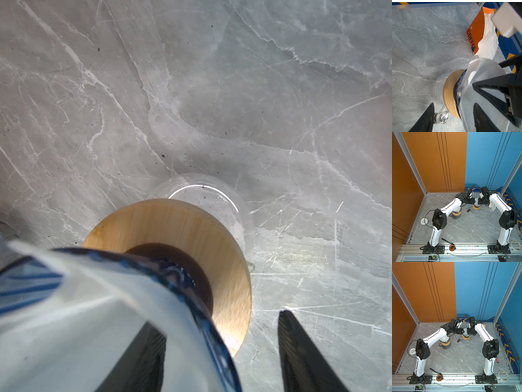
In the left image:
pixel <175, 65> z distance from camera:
22.9 centimeters
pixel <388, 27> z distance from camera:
18.1 centimeters
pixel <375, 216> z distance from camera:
20.4 centimeters
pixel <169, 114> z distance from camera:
23.7 centimeters
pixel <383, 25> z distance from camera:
18.2 centimeters
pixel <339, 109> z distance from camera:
19.9 centimeters
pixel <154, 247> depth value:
12.4 centimeters
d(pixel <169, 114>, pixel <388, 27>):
21.6 centimeters
